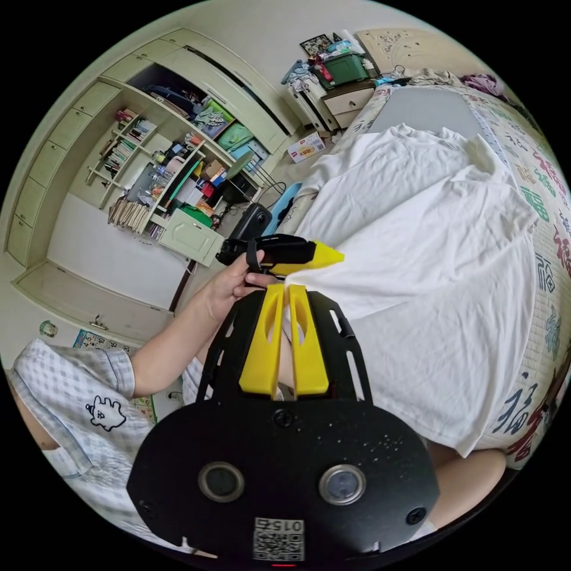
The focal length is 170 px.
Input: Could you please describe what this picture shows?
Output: A fisheye view of a cluttered bedroom shows a black and yellow gripper in front of a white garment spread on a bed, with a person in checked clothing holding another similar gripper and shelves full of books and other items in the background.
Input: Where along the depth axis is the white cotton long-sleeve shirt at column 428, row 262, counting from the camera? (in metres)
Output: 0.21 metres from the camera.
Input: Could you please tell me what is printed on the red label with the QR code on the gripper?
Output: The label with the QR code is actually white, and it has the number 0155 or something similar printed beside the code.
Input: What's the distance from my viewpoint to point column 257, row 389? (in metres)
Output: Roughly 0.06 metres from the viewpoint.
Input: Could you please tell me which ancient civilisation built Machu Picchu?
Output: Machu Picchu was built by the Inca civilisation.
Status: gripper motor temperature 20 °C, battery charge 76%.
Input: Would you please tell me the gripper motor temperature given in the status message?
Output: The gripper motor temperature is 20 °C.
